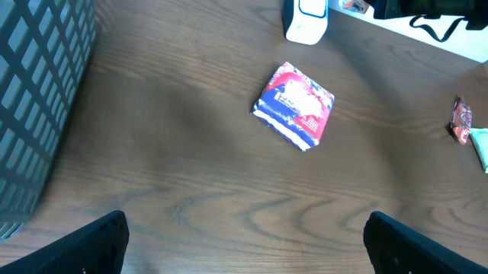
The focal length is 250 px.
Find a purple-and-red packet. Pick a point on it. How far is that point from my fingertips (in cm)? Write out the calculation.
Where the fingertips would meet: at (242, 224), depth: about 9.5 cm
Purple-and-red packet: at (293, 103), depth: about 46.4 cm
Ahead = object depth - fingertip depth = 46.4 - 9.5 = 36.9 cm
Right of the fingertips: about 9.2 cm
Down from the fingertips: about -9.7 cm
Total distance = sqrt(ahead^2 + right^2 + down^2) = sqrt(36.9^2 + 9.2^2 + (-9.7)^2) = 39.2 cm
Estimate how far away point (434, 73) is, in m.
0.772
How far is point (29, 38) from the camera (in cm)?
21.1
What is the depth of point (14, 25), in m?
0.188
